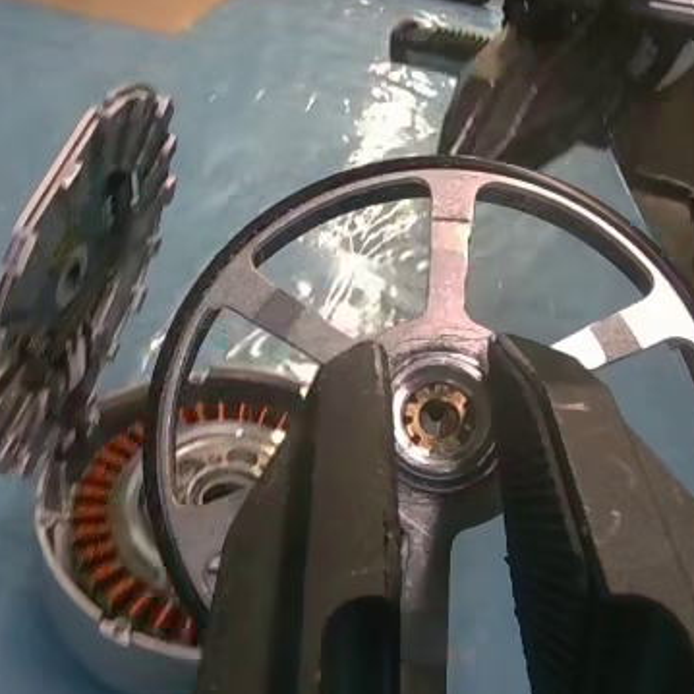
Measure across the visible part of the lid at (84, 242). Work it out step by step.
Real span ≈ 8.6 cm
Edge pixels: (9, 471), (137, 86)
Apparent span = √((137 − 9)² + (471 − 86)²) = 406 px
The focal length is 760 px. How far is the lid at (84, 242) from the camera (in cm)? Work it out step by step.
Depth = focal length × real span / apparent span = 760 × 8.6 / 406 = 16.1 cm
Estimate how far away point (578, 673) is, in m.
0.065
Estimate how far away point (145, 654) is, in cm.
15.7
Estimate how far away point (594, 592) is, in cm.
6.1
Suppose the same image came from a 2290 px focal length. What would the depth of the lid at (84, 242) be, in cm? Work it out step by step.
Depth = focal length × real span / apparent span = 2290 × 8.6 / 406 = 48.5 cm
